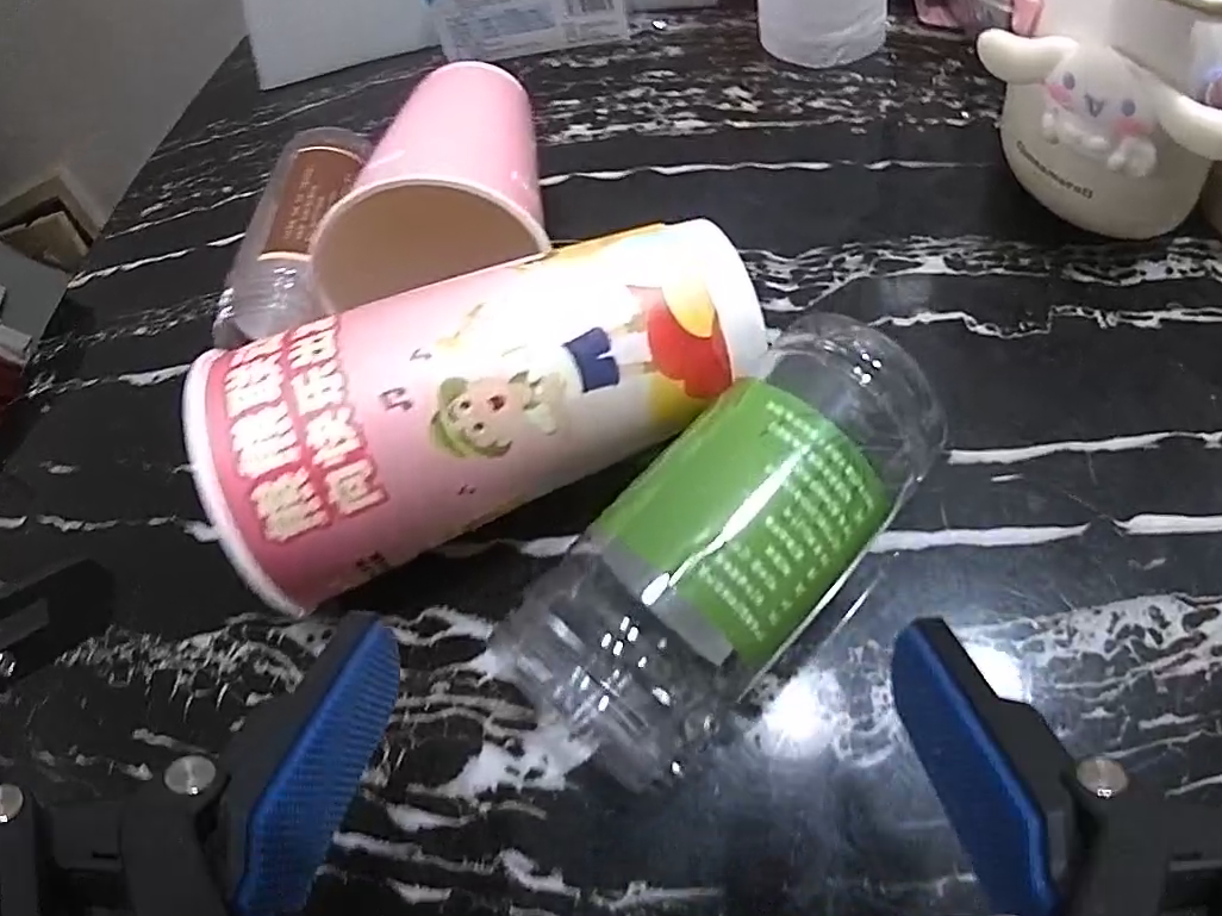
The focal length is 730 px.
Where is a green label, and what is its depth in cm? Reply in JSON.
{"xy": [764, 499], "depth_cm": 16.8}
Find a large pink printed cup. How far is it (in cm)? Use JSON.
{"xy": [353, 440], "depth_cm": 18.0}
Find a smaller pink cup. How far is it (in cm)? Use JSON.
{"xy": [446, 198], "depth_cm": 22.6}
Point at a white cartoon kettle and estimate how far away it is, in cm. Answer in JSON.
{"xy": [1127, 47], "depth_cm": 18.6}
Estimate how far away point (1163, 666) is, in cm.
17.5
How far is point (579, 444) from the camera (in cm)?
20.2
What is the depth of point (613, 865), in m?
0.18
